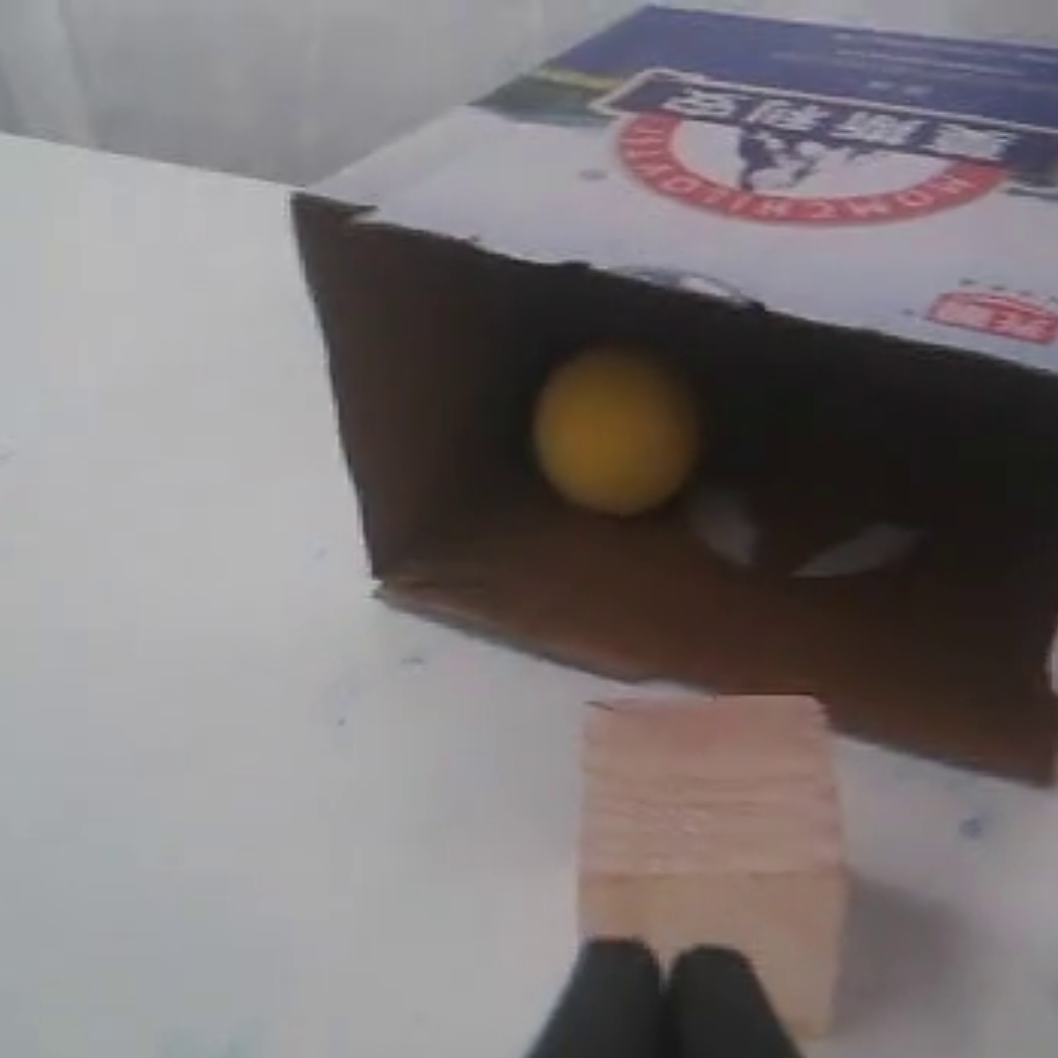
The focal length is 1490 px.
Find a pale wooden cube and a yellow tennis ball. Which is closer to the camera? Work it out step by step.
Pale wooden cube: at (711, 814), depth ≈ 34.4 cm
Yellow tennis ball: at (618, 421), depth ≈ 51.8 cm
Depths: 34.4 < 51.8
Closer to the camera: pale wooden cube
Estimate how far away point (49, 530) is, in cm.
54.9
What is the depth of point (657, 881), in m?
0.330
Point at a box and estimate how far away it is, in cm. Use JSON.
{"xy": [905, 249], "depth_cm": 40.9}
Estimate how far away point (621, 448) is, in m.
0.520
